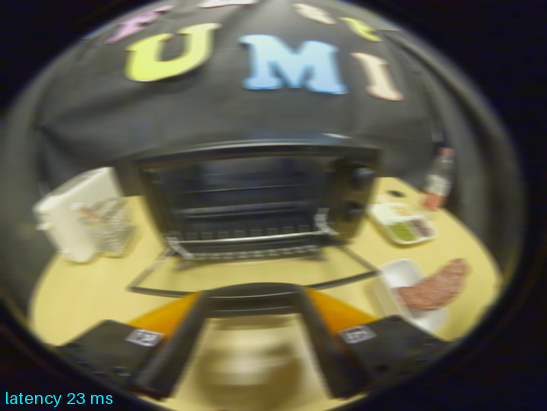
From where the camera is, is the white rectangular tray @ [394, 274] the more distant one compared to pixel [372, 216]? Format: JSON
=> {"result": false}
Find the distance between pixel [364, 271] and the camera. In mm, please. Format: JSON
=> {"result_mm": 257}
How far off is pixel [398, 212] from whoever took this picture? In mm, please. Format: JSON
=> {"result_mm": 384}
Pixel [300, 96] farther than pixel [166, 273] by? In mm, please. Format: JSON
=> {"result_mm": 257}
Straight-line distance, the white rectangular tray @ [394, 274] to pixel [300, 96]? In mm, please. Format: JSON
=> {"result_mm": 603}
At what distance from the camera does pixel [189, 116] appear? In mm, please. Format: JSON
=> {"result_mm": 454}
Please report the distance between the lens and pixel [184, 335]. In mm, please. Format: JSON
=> {"result_mm": 67}
